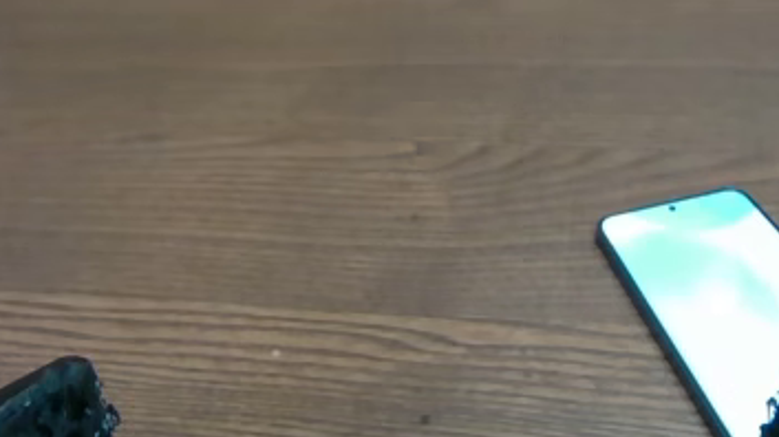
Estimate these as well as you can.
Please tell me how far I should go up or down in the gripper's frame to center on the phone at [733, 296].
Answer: down by 106 millimetres
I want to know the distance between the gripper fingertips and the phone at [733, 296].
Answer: 221 millimetres
